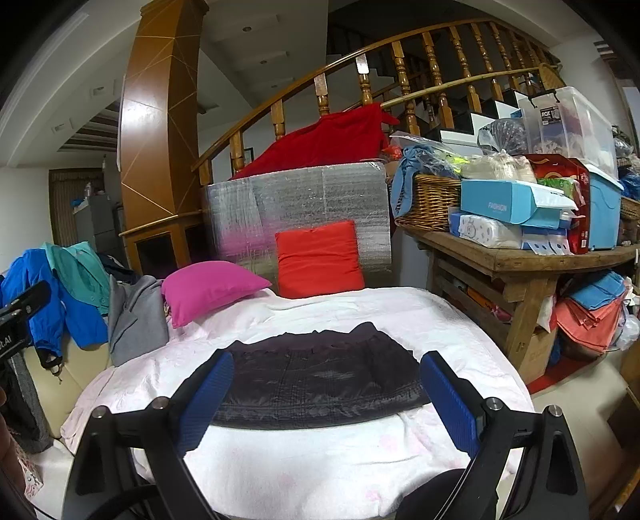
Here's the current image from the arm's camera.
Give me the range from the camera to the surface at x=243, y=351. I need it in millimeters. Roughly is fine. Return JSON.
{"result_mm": 645}

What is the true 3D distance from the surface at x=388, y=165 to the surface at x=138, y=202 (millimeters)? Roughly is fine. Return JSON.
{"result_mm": 1288}

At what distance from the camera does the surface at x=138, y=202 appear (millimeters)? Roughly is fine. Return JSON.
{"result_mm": 997}

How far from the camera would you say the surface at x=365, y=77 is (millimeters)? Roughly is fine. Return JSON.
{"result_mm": 1063}

